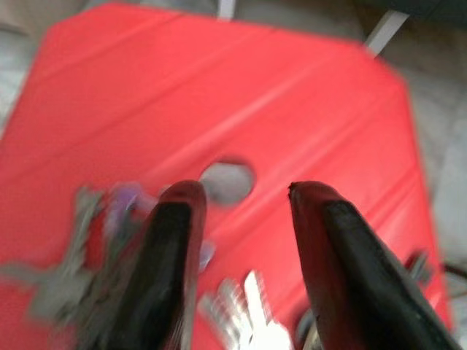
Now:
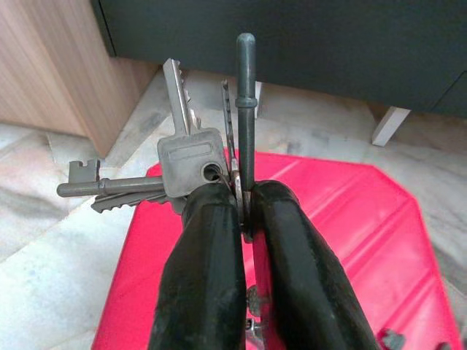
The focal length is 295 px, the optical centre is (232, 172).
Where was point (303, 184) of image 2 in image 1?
[267, 58]
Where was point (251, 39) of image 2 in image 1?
moved
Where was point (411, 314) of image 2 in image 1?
[383, 216]
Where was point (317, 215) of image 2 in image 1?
[281, 97]
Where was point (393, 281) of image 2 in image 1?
[368, 179]
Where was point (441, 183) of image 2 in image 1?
[421, 109]
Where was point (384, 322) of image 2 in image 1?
hidden
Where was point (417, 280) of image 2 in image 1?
[396, 178]
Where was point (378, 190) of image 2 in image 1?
[362, 73]
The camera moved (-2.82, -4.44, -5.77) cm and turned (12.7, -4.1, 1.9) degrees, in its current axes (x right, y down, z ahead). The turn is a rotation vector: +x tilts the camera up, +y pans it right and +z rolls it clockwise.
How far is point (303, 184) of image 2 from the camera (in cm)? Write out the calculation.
In image 1: (267, 58)
Lens distortion: small
Without the rotation = (267, 58) rotated by (-12.7, 4.1, -1.9) degrees = (283, 126)
Shift in y = 126 - 184 = -58 px
Pixels from centre = 126 - 172 = -46 px
Depth = (focal length · move down - pixels from centre · move ahead) / shift = (295 · (-4.44) - (-46) · (-5.77)) / (-58) = (-1309.8 - 265.42) / (-58) = -1575.22 / (-58) = 27.2 cm
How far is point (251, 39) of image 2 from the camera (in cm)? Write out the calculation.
In image 1: it moved, so can't triangulate
Depth ≈ 8.6 cm
